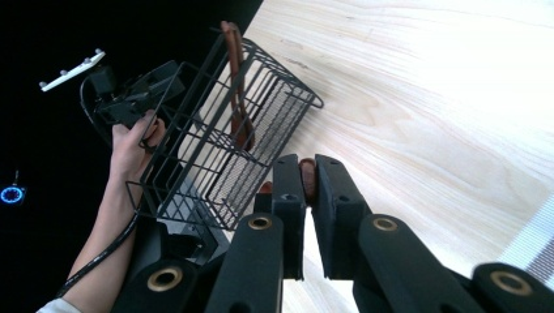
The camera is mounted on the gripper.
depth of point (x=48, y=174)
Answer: 108.9 cm.
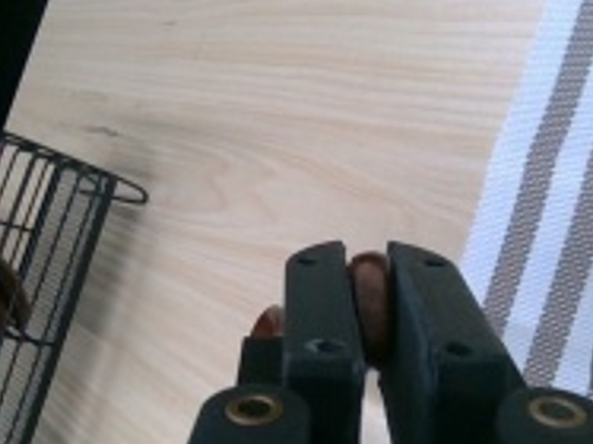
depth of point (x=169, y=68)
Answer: 45.3 cm.
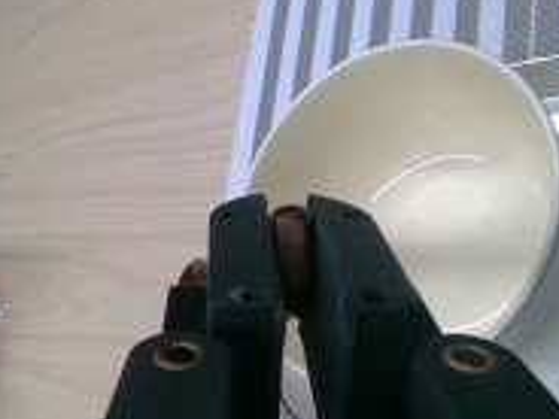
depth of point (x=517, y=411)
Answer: 6.4 cm.
